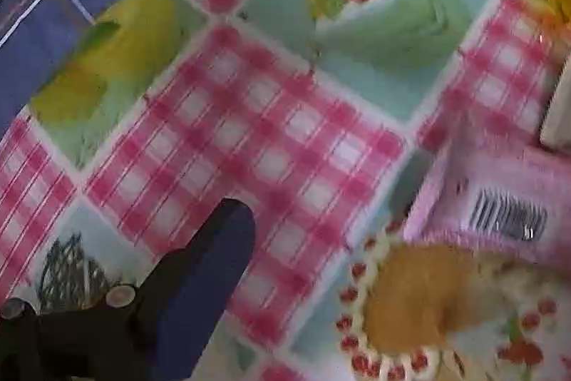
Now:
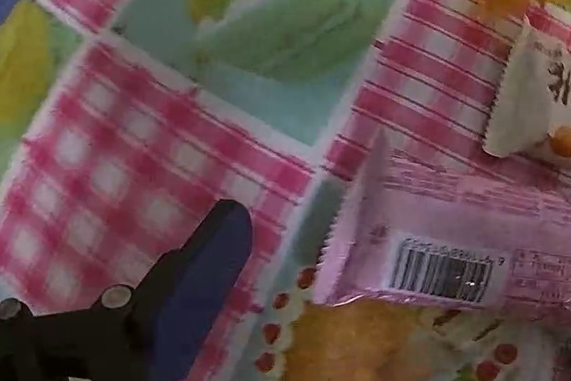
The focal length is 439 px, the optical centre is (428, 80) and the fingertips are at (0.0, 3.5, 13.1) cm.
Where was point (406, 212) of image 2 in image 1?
[484, 170]
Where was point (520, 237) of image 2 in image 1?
[569, 197]
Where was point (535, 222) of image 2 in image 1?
out of view
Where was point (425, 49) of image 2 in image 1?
[497, 59]
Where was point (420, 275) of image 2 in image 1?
[492, 219]
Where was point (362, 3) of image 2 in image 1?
[448, 19]
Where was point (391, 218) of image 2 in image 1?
[472, 173]
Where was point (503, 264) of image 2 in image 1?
[555, 217]
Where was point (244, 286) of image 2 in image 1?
[341, 228]
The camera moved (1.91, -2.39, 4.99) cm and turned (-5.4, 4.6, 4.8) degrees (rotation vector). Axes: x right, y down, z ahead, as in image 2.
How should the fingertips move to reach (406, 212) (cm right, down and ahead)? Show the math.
In image 1: (484, 170)
Lens distortion: small
Without the rotation = (484, 170) rotated by (5.4, -4.6, -4.8) degrees = (453, 124)
Shift in y = 124 - 212 = -88 px
Pixels from centre = 124 - 80 = 44 px
Depth = (focal length · move down - pixels from centre · move ahead) / shift = (439 · (-2.39) - 44 · 4.99) / (-88) = (-1049.21 - 219.56) / (-88) = -1268.77 / (-88) = 14.4 cm
Right of the camera ≈ -0.7 cm
Down from the camera ≈ 4.5 cm
From the fingertips = (right, down, depth) - fingertips = (-0.7, 4.5, 14.4) - (0.0, 3.5, 13.1) = (-0.7, 1.0, 1.3) cm
Is that point where the fingertips would close? maybe
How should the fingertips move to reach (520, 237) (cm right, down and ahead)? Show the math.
In image 1: (569, 197)
Lens distortion: significant, but it mostly cancels in the depth
Without the rotation = (569, 197) rotated by (5.4, -4.6, -4.8) degrees = (536, 141)
Shift in y = 141 - 237 = -96 px
Pixels from centre = 141 - 80 = 61 px
Depth = (focal length · move down - pixels from centre · move ahead) / shift = (439 · (-2.39) - 61 · 4.99) / (-96) = (-1049.21 - 304.39) / (-96) = -1353.6 / (-96) = 14.1 cm
Right of the camera ≈ 3.2 cm
Down from the camera ≈ 5.3 cm
From the fingertips = (right, down, depth) - fingertips = (3.2, 5.3, 14.1) - (0.0, 3.5, 13.1) = (3.2, 1.8, 1.0) cm
Is that point where the fingertips would close? no
